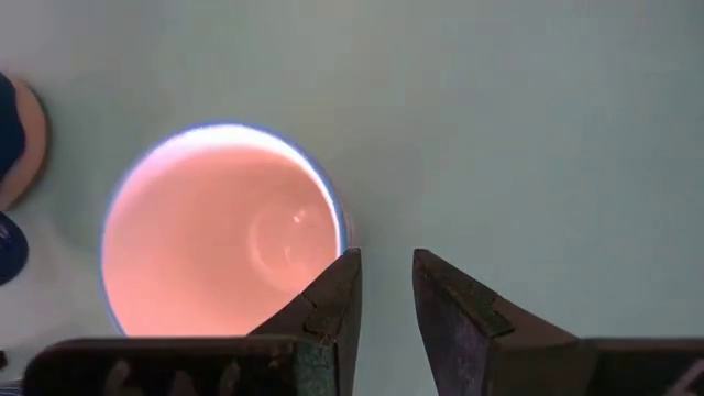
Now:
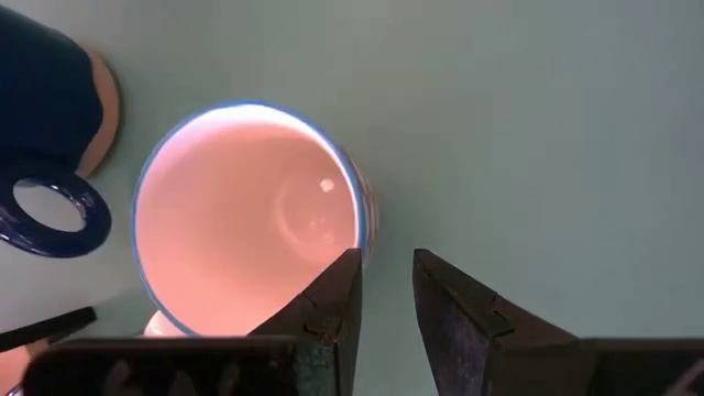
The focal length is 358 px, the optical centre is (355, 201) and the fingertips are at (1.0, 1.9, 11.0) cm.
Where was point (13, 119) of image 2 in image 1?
out of view
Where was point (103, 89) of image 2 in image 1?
[27, 114]
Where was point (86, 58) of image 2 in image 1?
[9, 85]
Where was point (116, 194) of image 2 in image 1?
[38, 227]
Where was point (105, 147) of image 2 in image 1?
[27, 178]
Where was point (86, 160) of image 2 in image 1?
[5, 190]
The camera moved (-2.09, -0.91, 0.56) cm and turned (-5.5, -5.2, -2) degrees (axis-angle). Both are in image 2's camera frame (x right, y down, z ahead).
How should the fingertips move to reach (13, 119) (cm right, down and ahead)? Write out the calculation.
Match in image 1: out of view, so can't triangulate
Estimated depth ≈ 17.7 cm
Right of the camera ≈ -17.1 cm
Down from the camera ≈ -4.1 cm
Offset = (right, down, depth) − fingertips = (-17.1, -4.1, 17.7) − (1.0, 1.9, 11.0) = (-18.1, -6.0, 6.7) cm
Is that point where the fingertips would close? no
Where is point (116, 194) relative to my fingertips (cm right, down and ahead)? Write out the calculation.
Match in image 1: (38, 227)
Lens distortion: small
With the camera's turn undone = (38, 227) rotated by (5.5, 5.2, 2) degrees = (92, 182)
Disparity in x = 92 − 116 = -24 px
Pixels from centre = 92 − 355 = -263 px
Depth = (focal length × move right − pixels from centre × move ahead) / disparity = (358 × (-2.09) − (-263) × 0.56) / (-24) = (-748.22 − (-147.28)) / (-24) = -600.94 / (-24) = 25.0 cm
Right of the camera ≈ -16.9 cm
Down from the camera ≈ -0.5 cm
Offset = (right, down, depth) − fingertips = (-16.9, -0.5, 25.0) − (1.0, 1.9, 11.0) = (-17.9, -2.4, 14.0) cm
Is that point where the fingertips would close? no
